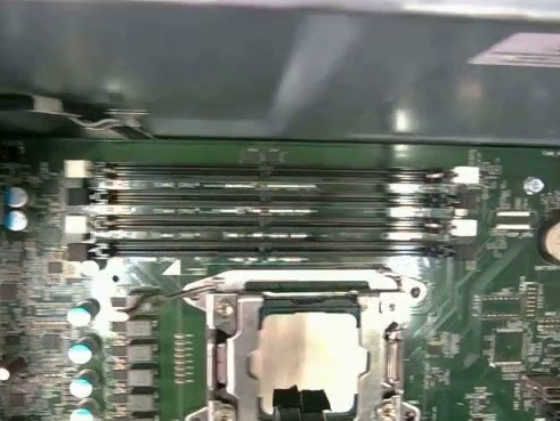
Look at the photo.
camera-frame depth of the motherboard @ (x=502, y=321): 0.20 metres
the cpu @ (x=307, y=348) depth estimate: 0.18 metres
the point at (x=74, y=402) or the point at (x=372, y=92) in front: the point at (x=372, y=92)
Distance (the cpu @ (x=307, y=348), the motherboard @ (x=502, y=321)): 0.09 metres
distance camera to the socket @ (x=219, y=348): 0.18 metres
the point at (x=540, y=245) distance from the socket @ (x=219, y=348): 0.15 metres
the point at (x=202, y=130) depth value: 0.18 metres
